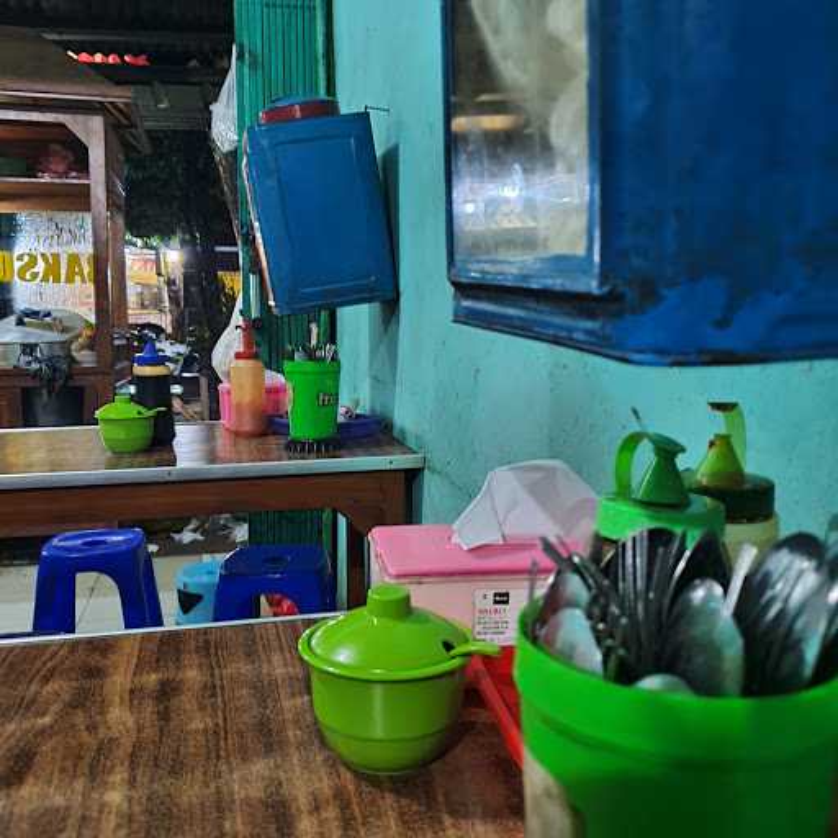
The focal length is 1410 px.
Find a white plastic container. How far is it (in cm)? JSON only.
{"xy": [459, 576], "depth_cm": 106.8}
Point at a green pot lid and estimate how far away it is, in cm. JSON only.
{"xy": [387, 640], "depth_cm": 91.6}
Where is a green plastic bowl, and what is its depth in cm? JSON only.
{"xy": [388, 681], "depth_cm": 89.2}
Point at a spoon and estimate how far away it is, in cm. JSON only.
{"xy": [784, 614], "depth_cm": 72.8}
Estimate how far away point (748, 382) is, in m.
0.984
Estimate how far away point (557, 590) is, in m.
0.766
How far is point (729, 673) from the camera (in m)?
0.710
